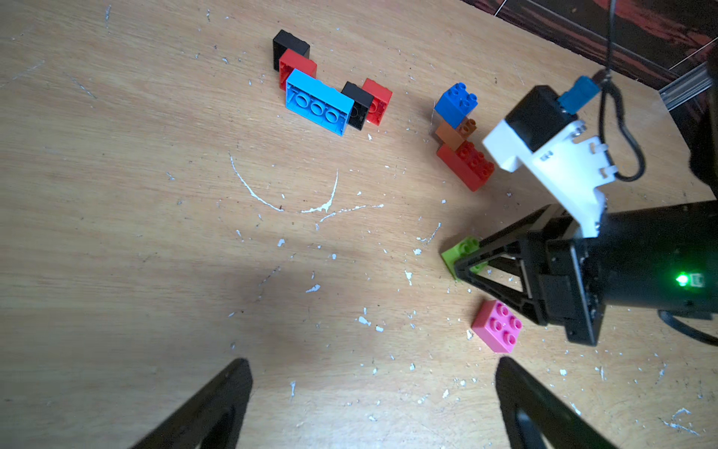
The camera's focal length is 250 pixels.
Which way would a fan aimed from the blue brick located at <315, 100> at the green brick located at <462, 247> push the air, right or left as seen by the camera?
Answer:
right
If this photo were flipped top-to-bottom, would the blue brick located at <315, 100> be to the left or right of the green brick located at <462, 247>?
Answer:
left
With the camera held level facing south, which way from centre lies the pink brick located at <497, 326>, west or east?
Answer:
west
